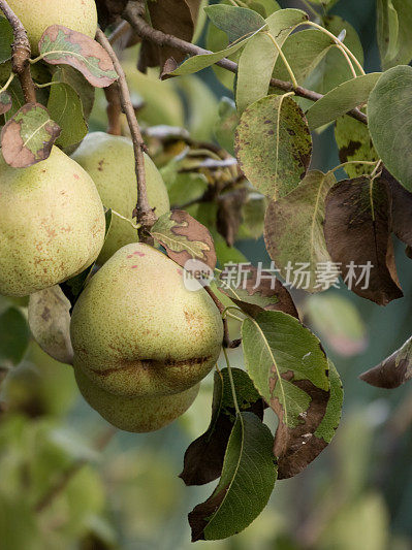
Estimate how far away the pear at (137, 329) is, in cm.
222.2
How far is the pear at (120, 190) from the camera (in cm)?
230.4
